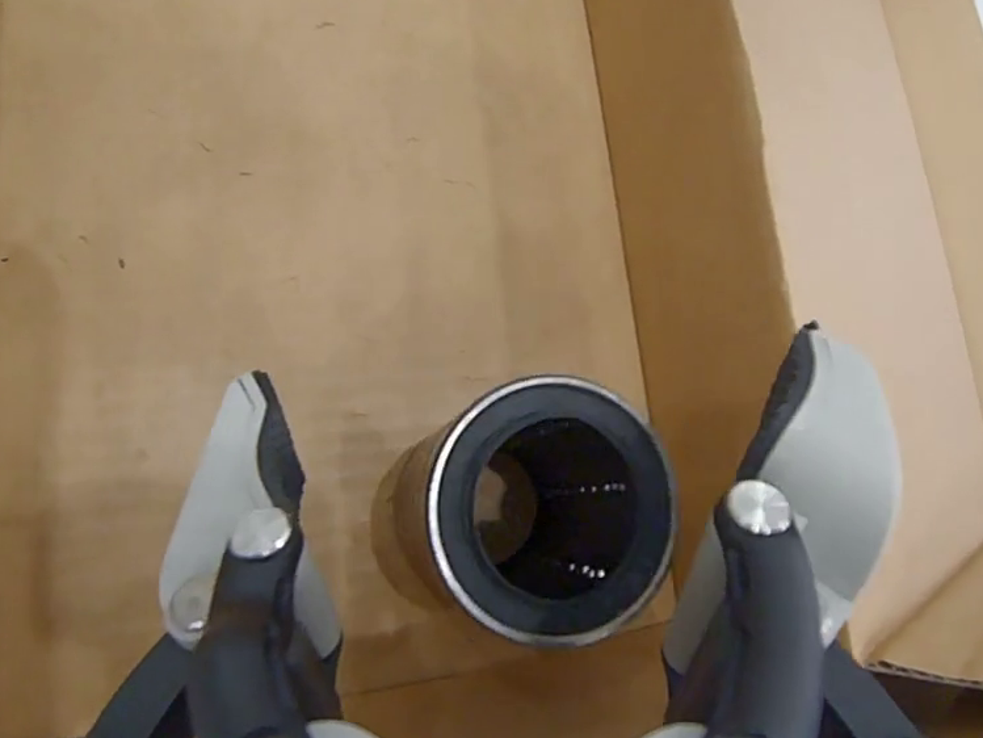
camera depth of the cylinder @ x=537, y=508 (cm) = 18.8
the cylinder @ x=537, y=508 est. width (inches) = 2.0
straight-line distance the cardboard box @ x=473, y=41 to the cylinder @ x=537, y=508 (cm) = 15.7
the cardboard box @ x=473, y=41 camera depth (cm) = 21.3
